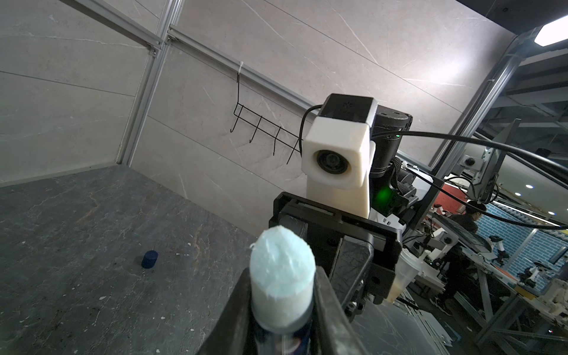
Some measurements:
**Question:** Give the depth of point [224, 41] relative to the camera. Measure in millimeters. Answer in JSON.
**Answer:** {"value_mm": 675}

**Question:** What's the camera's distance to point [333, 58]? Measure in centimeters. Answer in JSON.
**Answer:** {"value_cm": 65.5}

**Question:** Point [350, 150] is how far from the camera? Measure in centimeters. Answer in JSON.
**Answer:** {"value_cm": 9.7}

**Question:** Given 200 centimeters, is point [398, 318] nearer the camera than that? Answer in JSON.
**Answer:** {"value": true}

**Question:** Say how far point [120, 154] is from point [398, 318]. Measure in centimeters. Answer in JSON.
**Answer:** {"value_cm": 115.0}

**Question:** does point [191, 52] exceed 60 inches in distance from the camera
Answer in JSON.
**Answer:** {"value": false}

